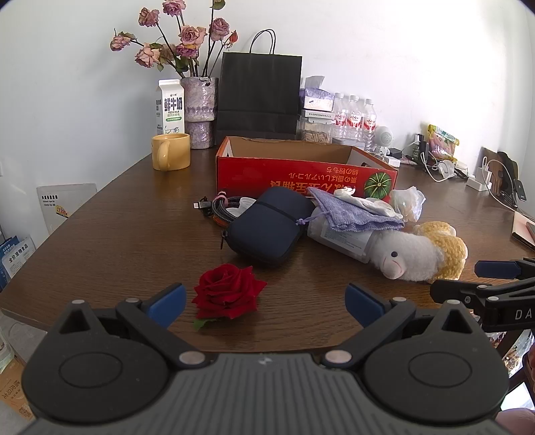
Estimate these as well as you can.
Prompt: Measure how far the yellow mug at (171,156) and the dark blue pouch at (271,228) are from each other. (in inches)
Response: ~14.8 in

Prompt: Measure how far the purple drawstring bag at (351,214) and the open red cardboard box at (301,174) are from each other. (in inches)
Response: ~6.2 in

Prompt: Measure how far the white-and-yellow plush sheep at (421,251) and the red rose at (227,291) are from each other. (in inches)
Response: ~7.8 in

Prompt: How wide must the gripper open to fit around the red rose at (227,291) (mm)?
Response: ~54 mm

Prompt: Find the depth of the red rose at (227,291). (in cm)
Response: ~18.4 cm

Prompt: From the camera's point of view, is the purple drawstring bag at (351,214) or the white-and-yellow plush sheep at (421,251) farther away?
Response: The purple drawstring bag

